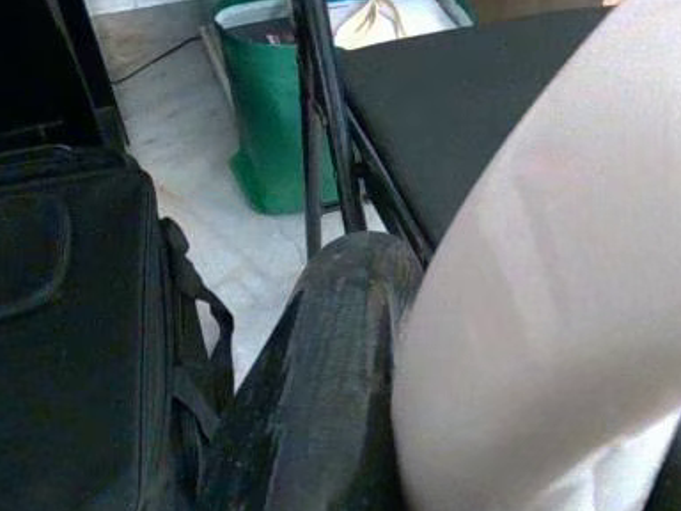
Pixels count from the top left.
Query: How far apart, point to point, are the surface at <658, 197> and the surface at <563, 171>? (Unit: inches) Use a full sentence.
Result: A string stretched from the surface at <658, 197> to the surface at <563, 171> would measure 0.4 inches.
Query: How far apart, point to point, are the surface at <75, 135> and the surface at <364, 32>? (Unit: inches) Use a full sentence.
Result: A string stretched from the surface at <75, 135> to the surface at <364, 32> would measure 16.0 inches.
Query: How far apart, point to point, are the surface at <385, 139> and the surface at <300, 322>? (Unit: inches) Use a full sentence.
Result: A string stretched from the surface at <385, 139> to the surface at <300, 322> would measure 21.2 inches.
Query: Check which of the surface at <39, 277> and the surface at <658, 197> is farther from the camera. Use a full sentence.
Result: Of the surface at <39, 277> and the surface at <658, 197>, the one sitting further away is the surface at <39, 277>.
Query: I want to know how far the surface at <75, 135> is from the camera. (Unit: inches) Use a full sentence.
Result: The z-distance from the camera to the surface at <75, 135> is 36.9 inches.
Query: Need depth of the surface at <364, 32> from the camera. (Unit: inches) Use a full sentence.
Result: Measured from the camera, the surface at <364, 32> is 39.3 inches away.
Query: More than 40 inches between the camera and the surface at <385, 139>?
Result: No.
